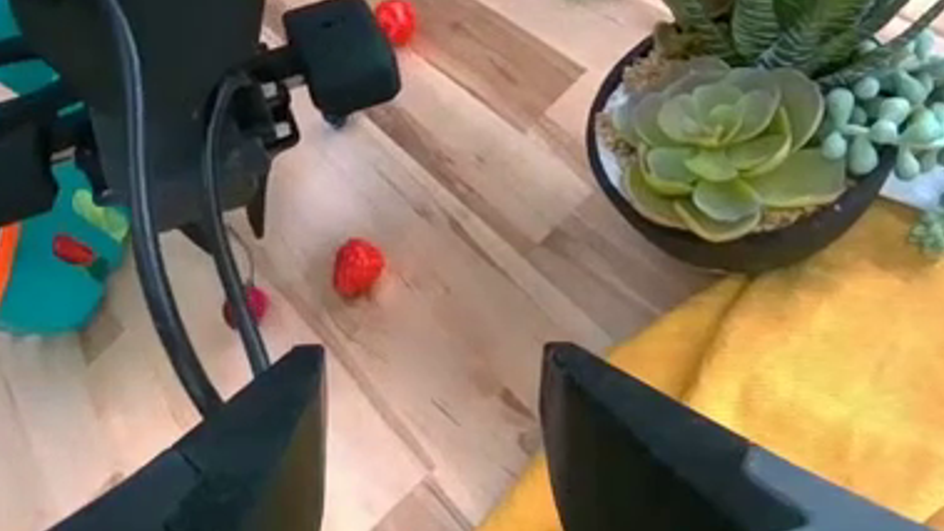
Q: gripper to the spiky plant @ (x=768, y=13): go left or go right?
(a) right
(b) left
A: (a)
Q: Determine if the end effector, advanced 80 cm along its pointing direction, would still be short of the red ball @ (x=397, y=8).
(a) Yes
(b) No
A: (b)
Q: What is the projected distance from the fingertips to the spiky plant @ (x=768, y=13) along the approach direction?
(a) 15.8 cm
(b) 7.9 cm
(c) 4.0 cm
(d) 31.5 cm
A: (a)
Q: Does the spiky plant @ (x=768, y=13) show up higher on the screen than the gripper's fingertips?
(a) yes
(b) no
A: (a)
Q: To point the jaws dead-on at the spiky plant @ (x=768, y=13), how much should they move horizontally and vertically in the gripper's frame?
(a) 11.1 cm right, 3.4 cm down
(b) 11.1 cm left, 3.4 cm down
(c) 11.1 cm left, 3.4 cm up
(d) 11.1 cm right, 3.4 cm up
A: (d)
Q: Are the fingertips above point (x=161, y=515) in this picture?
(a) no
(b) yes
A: (b)
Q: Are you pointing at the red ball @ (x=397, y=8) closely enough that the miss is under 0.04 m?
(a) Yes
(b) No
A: (a)
